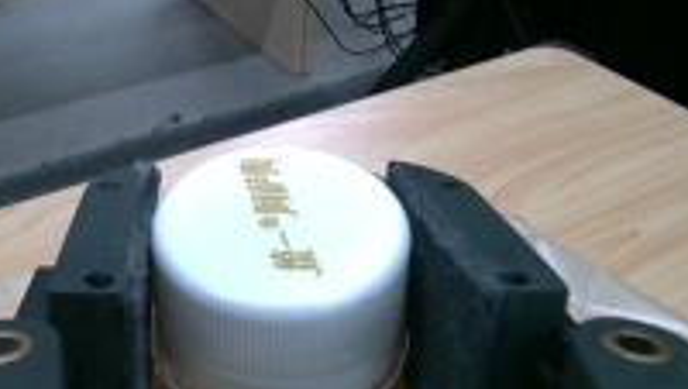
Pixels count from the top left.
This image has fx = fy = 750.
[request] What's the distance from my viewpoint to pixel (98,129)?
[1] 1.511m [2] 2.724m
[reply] [1]
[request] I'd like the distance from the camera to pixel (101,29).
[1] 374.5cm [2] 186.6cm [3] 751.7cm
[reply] [2]
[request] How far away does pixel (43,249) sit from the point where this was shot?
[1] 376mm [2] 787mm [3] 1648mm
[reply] [1]
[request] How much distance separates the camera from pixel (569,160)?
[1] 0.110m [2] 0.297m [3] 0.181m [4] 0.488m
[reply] [4]
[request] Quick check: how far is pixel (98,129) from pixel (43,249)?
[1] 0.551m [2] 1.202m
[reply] [2]
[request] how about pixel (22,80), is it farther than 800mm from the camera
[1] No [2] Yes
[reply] [2]
